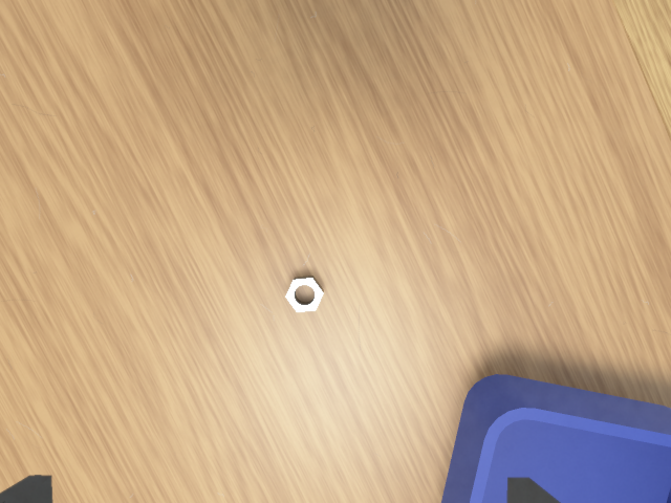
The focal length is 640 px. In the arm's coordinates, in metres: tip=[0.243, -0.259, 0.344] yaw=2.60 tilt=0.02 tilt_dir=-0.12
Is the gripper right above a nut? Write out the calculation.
Nut: pixel (300, 304)
Where the gripper would land: (324, 282)
Error right in the picture ≈ -0.014 m
Error up in the picture ≈ -0.012 m
Picture right, in the arm's axes = (cos(yaw), sin(yaw)) = (cos(2.60), sin(2.60)) = (-0.857, 0.516)
Picture up, in the arm's axes = (-sin(yaw), cos(yaw)) = (-0.516, -0.857)
Move = error right × picture right + error up × picture up = -0.014 × (-0.857, 0.516) + (-0.012) × (-0.516, -0.857) = (0.018, 0.003) m
New position = tip + move = (0.243, -0.259) + (0.018, 0.003) = (0.261, -0.256) m
Distance to move = √(0.018² + 0.003²) = 0.018 m
Lined up (within 0.02 m)? 0.018 < 0.02, so yes
